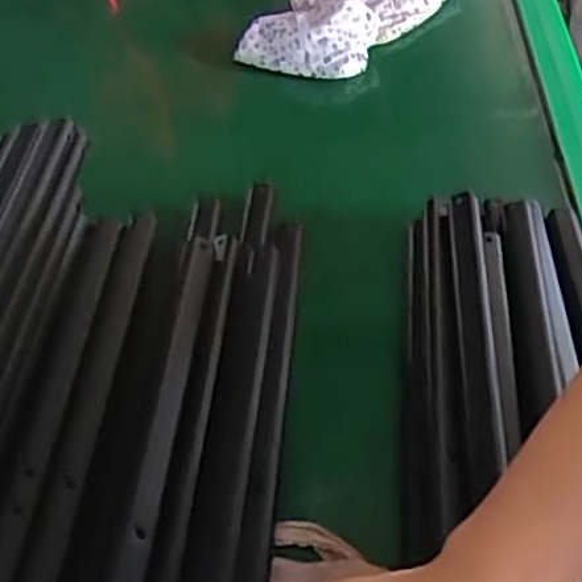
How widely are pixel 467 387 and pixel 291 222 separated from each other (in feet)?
0.581

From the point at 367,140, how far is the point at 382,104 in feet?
0.130

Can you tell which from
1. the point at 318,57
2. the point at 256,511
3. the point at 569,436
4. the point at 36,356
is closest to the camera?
the point at 569,436

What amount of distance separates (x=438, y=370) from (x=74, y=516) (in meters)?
0.260

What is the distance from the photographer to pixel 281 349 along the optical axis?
1.739ft

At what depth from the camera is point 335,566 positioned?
0.446 m

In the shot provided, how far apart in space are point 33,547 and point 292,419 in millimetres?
174

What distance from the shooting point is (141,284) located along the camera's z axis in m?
0.531

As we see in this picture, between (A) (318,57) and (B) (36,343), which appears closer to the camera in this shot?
(B) (36,343)

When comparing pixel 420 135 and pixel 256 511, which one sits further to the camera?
pixel 420 135

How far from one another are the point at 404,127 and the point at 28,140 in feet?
1.289

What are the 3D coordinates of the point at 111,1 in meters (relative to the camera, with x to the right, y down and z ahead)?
(-0.191, -0.308, 0.810)

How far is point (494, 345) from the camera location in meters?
0.562

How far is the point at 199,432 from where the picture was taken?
18.72 inches

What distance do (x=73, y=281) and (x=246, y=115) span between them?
321 millimetres

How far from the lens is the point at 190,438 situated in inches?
18.59

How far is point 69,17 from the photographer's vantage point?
0.814 metres

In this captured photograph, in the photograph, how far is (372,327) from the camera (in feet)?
1.889

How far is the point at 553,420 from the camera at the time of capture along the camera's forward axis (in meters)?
0.357

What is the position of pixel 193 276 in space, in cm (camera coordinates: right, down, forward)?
(-6.6, -1.1, 53.7)

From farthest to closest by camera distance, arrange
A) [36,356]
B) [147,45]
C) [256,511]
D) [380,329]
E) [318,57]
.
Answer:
1. [147,45]
2. [318,57]
3. [380,329]
4. [36,356]
5. [256,511]

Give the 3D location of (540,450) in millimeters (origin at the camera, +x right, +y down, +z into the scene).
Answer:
(109, 69, 348)
